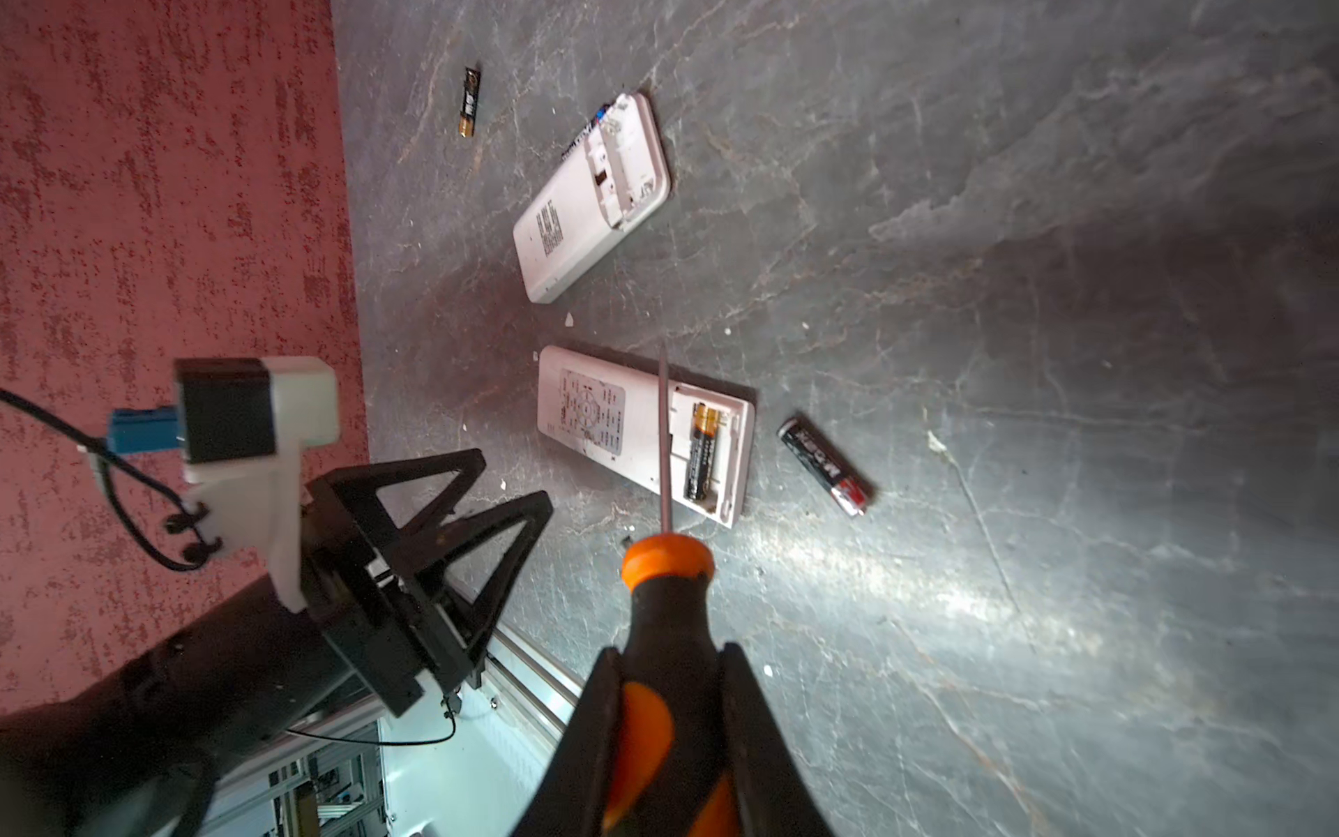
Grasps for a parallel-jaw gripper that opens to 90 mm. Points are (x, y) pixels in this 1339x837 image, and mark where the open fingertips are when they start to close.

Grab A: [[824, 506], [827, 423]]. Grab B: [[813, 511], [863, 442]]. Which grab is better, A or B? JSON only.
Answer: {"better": "B", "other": "slips"}

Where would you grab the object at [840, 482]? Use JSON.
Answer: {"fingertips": [[802, 492], [851, 435]]}

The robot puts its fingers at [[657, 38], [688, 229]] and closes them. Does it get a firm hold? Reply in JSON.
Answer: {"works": false, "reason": "slips"}

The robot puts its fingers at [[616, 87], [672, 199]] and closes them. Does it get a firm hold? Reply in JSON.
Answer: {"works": false, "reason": "off_balance"}

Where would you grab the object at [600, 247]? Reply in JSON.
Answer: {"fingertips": [[600, 92], [625, 262]]}

